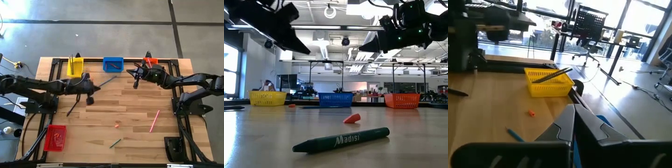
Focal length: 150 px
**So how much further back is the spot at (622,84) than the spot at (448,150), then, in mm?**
2734 mm.

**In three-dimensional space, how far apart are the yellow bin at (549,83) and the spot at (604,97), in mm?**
2044 mm.

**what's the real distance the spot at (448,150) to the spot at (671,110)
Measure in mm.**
3051 mm.

